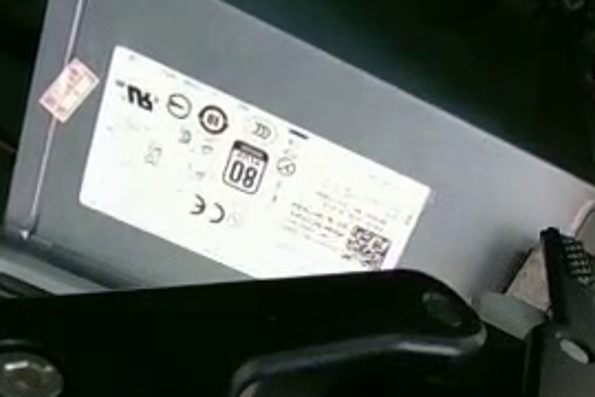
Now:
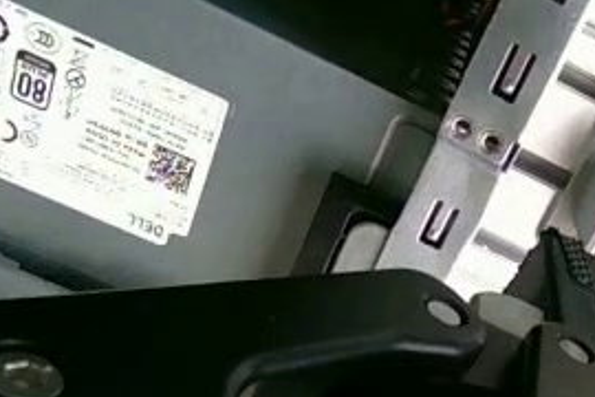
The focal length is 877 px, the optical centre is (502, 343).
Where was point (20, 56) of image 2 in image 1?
[236, 146]
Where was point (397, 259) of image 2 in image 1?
hidden
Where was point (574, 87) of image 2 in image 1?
out of view
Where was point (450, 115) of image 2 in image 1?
out of view
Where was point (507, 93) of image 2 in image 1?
out of view
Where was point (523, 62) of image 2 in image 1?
out of view
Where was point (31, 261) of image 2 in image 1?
hidden
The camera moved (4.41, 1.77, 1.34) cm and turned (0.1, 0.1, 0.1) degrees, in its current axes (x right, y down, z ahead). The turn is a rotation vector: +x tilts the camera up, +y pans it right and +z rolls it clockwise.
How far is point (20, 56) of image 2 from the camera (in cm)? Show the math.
Same point in image 1: (236, 146)
Lens distortion: too large to triangulate
Estimated depth: about 19.2 cm
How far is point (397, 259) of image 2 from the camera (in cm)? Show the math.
Same point in image 1: hidden, so can't triangulate
Estimated depth: about 20.1 cm
